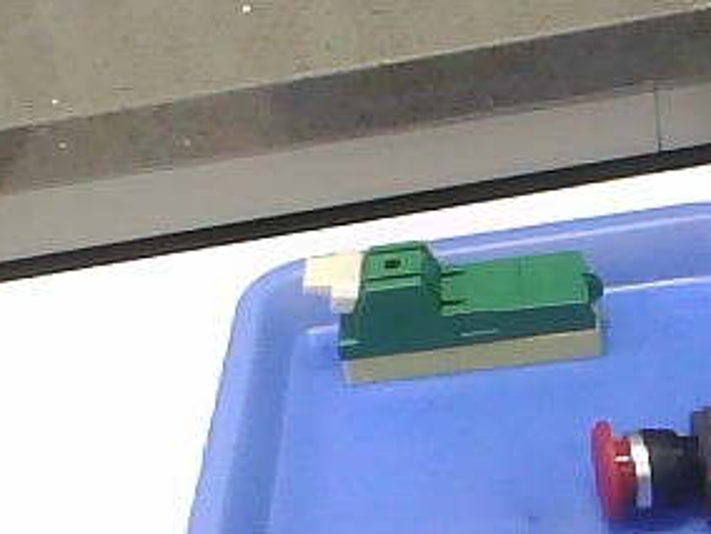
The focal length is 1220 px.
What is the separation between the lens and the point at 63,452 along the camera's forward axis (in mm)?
576

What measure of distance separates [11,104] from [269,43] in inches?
5.78

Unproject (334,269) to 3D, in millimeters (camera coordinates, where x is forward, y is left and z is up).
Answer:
(559, 10, -1)

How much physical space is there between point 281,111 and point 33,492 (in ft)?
0.752

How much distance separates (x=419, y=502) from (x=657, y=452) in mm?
100

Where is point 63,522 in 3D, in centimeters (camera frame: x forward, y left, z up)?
(53.8, 12.5, -10.9)

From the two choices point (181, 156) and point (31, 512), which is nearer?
point (31, 512)

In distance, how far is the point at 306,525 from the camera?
0.503 meters

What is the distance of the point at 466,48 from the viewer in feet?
2.067

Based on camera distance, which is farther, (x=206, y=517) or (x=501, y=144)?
(x=501, y=144)

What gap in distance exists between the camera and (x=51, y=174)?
67.6cm

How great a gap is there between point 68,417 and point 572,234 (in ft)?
0.837

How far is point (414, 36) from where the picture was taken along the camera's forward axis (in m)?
0.653

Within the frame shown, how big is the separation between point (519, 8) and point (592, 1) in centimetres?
3.9

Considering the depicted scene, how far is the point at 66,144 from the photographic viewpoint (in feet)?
2.178

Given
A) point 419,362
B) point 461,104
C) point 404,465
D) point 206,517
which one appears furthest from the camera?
point 461,104

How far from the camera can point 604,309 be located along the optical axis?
0.574 m

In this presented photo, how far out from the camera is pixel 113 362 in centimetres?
62.6

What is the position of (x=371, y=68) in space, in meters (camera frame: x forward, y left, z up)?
(0.636, -0.008, 0.103)

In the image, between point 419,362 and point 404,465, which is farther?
point 419,362

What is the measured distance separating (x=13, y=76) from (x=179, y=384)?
0.233 m

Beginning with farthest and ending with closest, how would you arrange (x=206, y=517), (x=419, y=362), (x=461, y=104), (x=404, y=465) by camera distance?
1. (x=461, y=104)
2. (x=419, y=362)
3. (x=404, y=465)
4. (x=206, y=517)

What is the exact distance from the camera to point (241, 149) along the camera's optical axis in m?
0.666
